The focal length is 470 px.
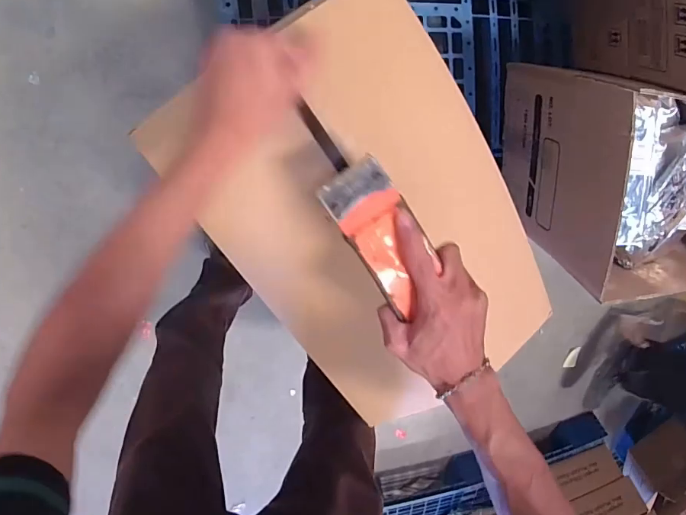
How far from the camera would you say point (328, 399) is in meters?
0.854

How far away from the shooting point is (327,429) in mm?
751

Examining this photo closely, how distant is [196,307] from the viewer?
79.1cm

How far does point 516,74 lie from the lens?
82.6cm

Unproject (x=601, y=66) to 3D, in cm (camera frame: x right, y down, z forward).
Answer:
(53.9, -36.0, 78.1)

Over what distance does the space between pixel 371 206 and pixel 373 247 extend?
32mm

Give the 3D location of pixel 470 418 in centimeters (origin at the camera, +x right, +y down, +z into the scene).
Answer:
(11.7, 13.9, 38.8)

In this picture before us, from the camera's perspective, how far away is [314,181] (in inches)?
17.16

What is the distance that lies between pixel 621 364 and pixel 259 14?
4.841ft

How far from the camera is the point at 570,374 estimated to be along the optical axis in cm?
152.3

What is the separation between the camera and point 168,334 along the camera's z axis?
0.723m

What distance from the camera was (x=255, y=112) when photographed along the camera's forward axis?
0.335 metres

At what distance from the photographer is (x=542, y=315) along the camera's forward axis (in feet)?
2.053

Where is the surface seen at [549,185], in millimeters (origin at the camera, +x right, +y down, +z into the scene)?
(368, -119, 759)

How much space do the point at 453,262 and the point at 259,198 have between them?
19.5 cm
